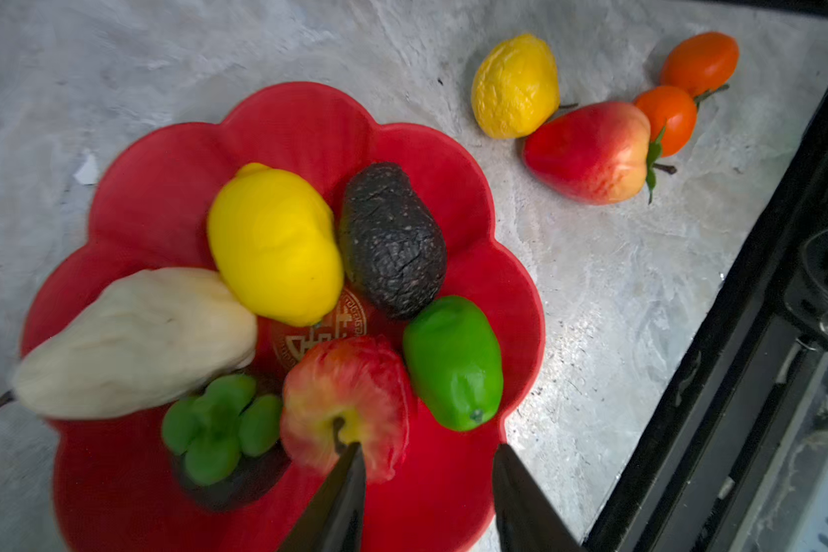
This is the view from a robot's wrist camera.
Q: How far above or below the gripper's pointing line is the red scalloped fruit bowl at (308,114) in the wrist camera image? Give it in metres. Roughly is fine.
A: up: 0.07 meters
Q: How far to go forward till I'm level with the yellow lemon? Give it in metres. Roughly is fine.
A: 0.09 meters
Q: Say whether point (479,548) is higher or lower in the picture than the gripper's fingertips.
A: lower
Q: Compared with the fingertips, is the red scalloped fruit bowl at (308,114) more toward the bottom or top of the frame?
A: top
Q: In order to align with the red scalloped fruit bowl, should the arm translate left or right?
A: left
